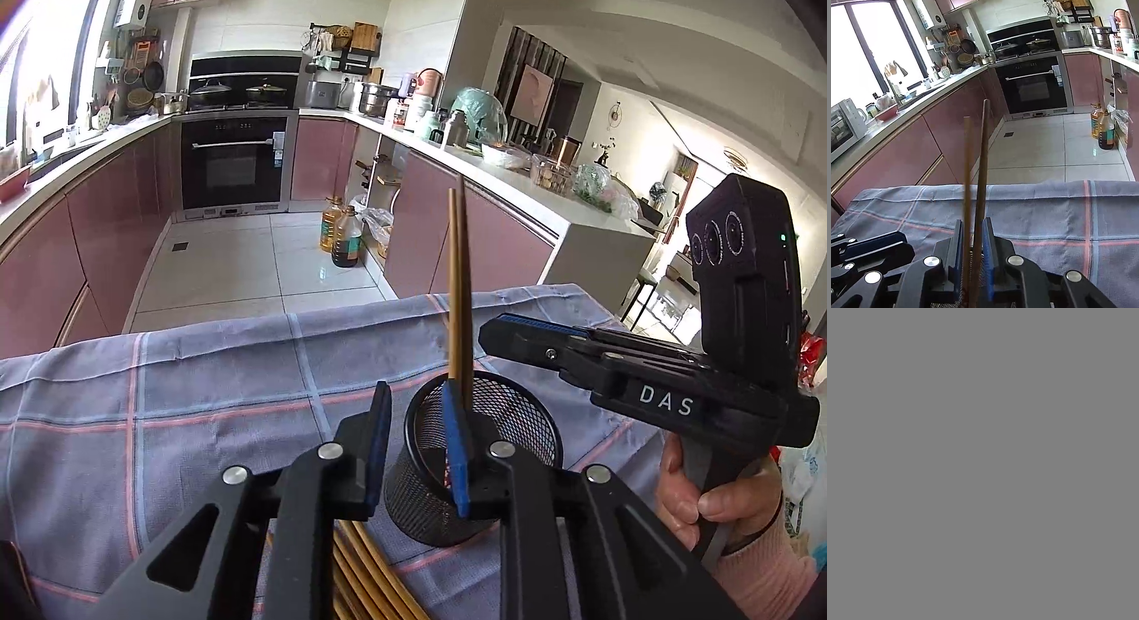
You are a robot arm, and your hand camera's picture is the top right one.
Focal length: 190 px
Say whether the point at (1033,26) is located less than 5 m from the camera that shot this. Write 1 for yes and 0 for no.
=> 1
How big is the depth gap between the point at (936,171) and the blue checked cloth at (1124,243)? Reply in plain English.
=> I'd say 1.01 m.
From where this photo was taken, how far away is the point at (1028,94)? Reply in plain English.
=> Approximately 2.19 m.
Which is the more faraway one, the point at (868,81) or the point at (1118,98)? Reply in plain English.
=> The point at (868,81) is the more distant one.
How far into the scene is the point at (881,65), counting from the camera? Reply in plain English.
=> 1.58 m.
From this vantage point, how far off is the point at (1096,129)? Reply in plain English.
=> The camera is 1.50 m from the point at (1096,129).
